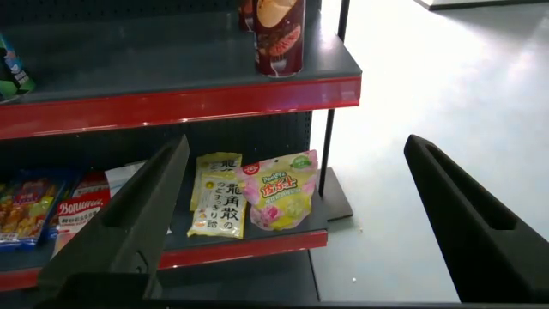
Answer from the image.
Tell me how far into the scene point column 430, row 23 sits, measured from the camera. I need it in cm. About 247 cm.
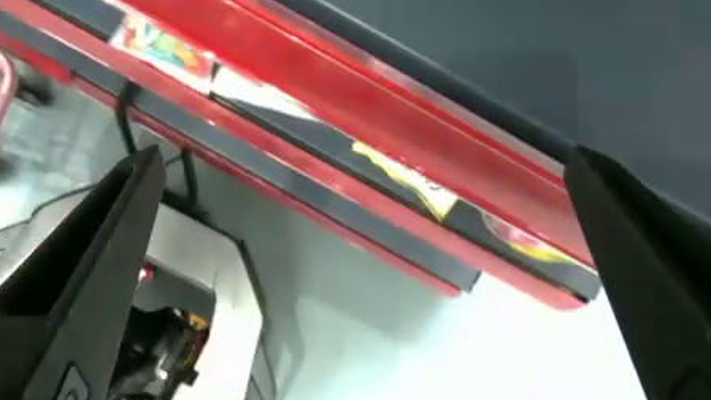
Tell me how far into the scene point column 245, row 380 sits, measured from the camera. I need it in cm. About 98 cm.
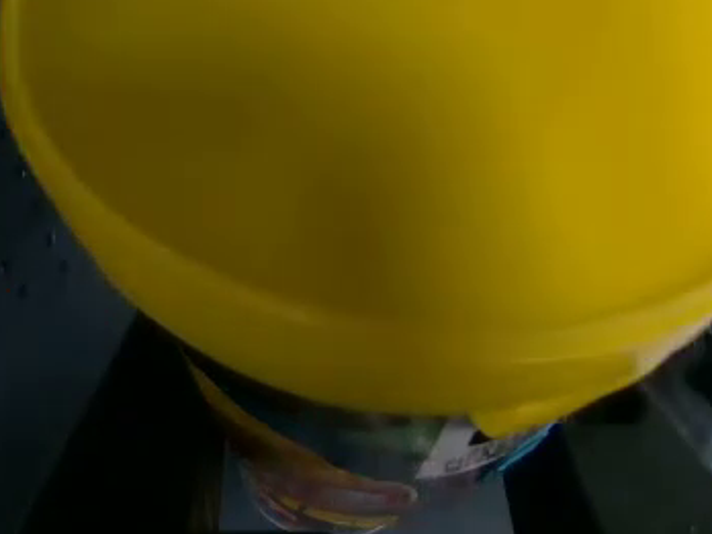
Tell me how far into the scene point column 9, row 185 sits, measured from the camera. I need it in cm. About 30 cm.
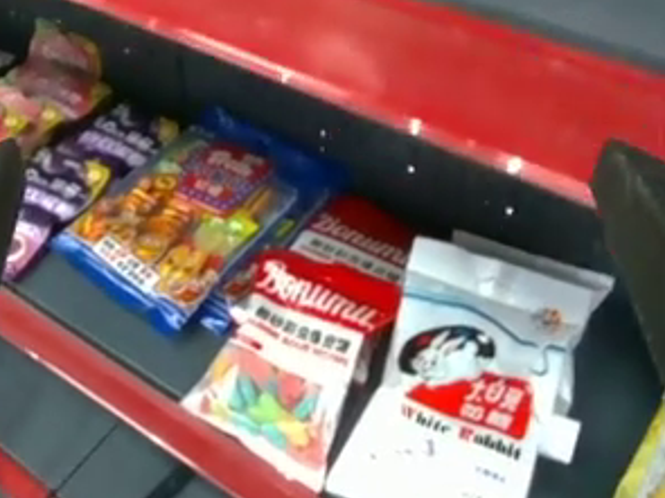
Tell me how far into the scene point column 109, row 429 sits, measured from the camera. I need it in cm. About 102 cm.
